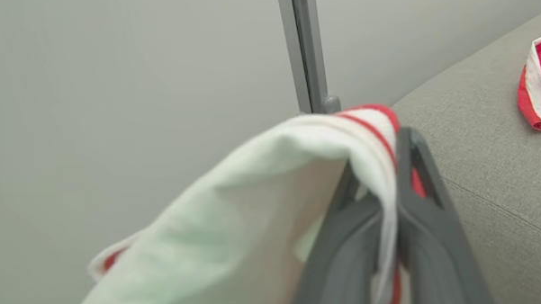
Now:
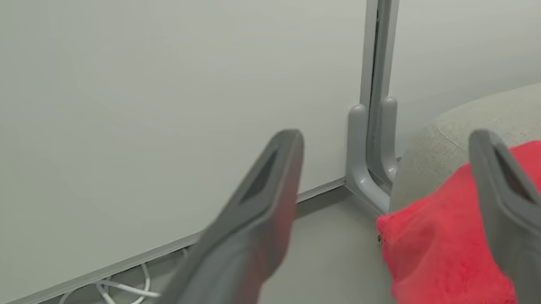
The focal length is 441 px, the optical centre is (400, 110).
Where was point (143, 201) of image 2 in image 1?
[95, 274]
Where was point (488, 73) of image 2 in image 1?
[425, 43]
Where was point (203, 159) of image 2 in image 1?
[147, 215]
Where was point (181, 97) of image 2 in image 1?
[102, 163]
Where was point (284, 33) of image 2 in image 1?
[198, 66]
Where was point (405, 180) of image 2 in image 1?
hidden
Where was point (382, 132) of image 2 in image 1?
hidden
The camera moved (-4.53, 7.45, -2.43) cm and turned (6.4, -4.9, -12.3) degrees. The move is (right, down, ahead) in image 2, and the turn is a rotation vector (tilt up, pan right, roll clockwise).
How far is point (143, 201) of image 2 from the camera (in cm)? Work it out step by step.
Match in image 1: (95, 274)
Lens distortion: too large to triangulate
Depth: about 65.3 cm
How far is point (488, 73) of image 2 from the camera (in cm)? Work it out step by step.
Match in image 1: (425, 43)
Lens distortion: small
Without the rotation = (425, 43) rotated by (-6.4, 4.9, 12.3) degrees = (471, 103)
Shift in y = 103 - 73 = 30 px
Pixels from centre = 103 - 110 = -7 px
Depth = (focal length * move down - pixels from centre * move ahead) / shift = (441 * 7.45 - (-7) * (-2.43)) / 30 = (3285.45 - 17.01) / 30 = 3268.44 / 30 = 108.9 cm
